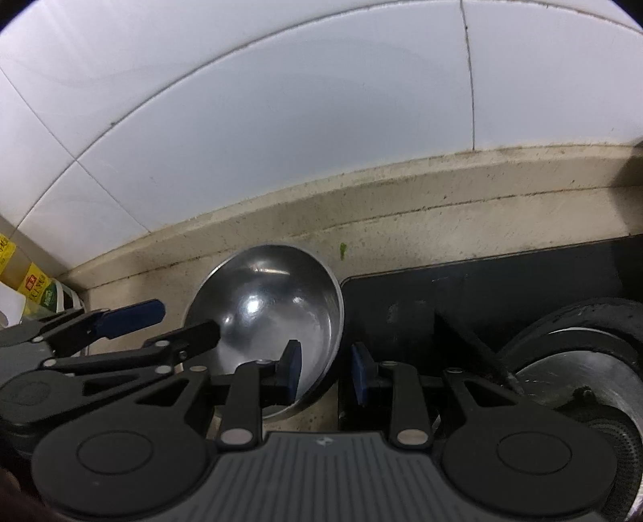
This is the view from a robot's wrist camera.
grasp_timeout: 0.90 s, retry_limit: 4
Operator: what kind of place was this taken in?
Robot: a kitchen counter
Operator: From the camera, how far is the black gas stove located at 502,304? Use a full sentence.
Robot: The distance from the camera to the black gas stove located at 502,304 is 0.178 meters.
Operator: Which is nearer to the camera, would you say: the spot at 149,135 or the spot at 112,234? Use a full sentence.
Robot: When the spot at 149,135 and the spot at 112,234 are compared by distance to the camera, the closer is the spot at 149,135.
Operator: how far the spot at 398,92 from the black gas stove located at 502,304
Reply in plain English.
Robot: Straight-line distance, the spot at 398,92 to the black gas stove located at 502,304: 0.160 meters.
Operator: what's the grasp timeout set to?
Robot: 0.90 s
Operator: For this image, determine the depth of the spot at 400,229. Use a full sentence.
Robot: Looking through the camera, the spot at 400,229 is about 0.241 meters away.
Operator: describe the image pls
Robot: A black gripper reaches toward a shiny metal bowl on a beige counter, with a black stove on the right, a yellow-labelled bottle on the left and white tiles behind.
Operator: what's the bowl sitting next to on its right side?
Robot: It's next to the black stove.
